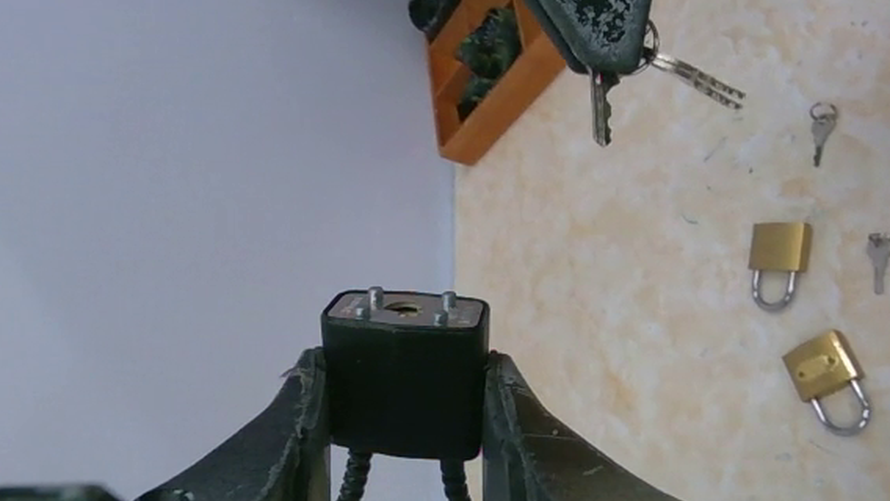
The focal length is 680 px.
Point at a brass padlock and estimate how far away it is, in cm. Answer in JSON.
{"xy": [824, 370], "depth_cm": 39.4}
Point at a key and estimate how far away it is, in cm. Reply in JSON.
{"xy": [824, 111], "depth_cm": 43.3}
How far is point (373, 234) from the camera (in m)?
0.81
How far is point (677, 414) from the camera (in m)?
0.50
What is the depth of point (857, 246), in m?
0.40
